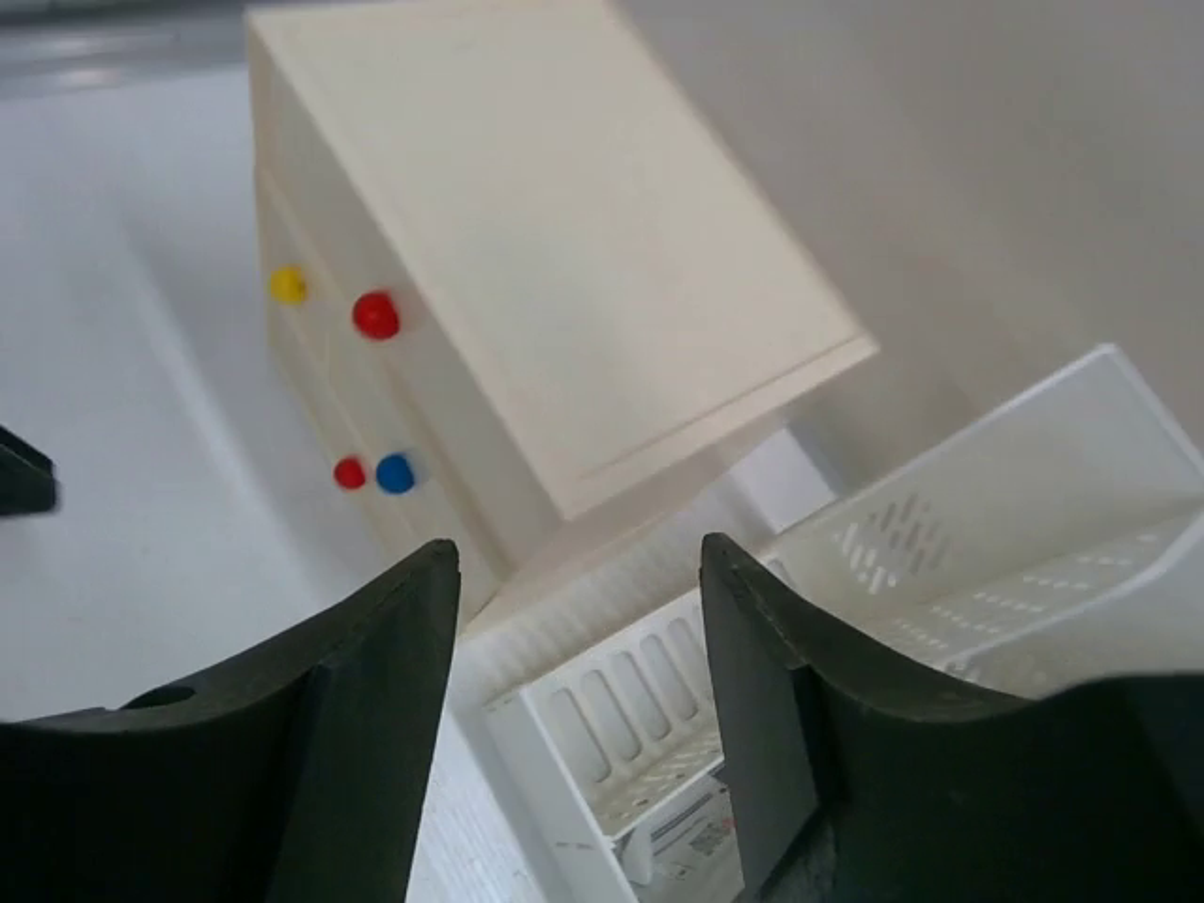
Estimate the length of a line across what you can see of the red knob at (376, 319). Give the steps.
True span ≈ 1.8 cm
Edge pixels: (365, 293), (384, 338)
Span in pixels = √((384 - 365)² + (338 - 293)²) = 49 px
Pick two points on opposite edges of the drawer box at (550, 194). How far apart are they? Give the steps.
True span ≈ 19.3 cm
Edge pixels: (346, 354), (678, 95)
Span in pixels = √((678 - 346)² + (354 - 95)²) = 421 px
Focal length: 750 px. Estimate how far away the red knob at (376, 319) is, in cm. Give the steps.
Depth = focal length × true span / span in pixels = 750 × 1.8 / 49 = 27.6 cm
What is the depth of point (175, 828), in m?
0.056
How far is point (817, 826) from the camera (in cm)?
7.1
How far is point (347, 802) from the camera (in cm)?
8.7
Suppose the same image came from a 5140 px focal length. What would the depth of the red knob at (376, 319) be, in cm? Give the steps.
Depth = focal length × true span / span in pixels = 5140 × 1.8 / 49 = 188.8 cm
